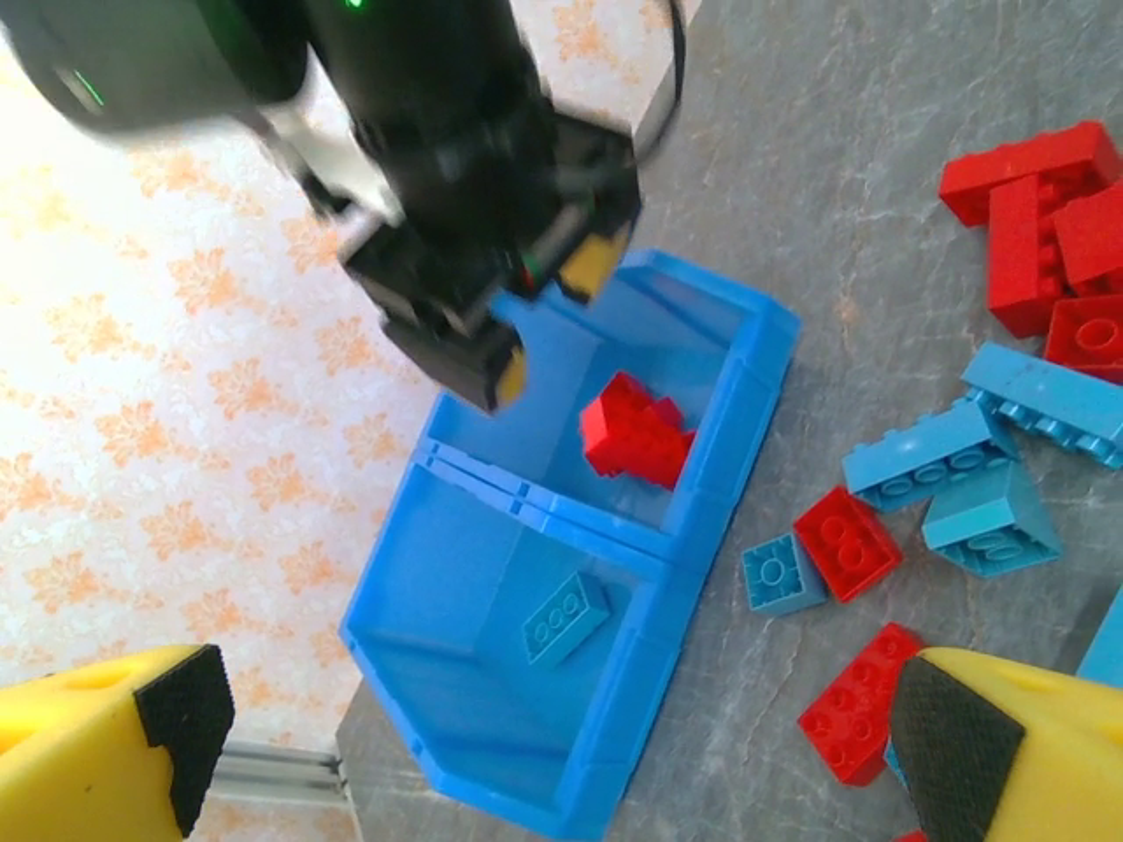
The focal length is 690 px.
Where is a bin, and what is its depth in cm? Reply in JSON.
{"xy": [579, 799], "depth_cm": 35.2}
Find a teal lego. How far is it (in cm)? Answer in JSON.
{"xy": [565, 618], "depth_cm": 45.4}
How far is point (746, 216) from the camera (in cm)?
49.8
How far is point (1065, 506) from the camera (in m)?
0.273
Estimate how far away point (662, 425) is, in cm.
41.0
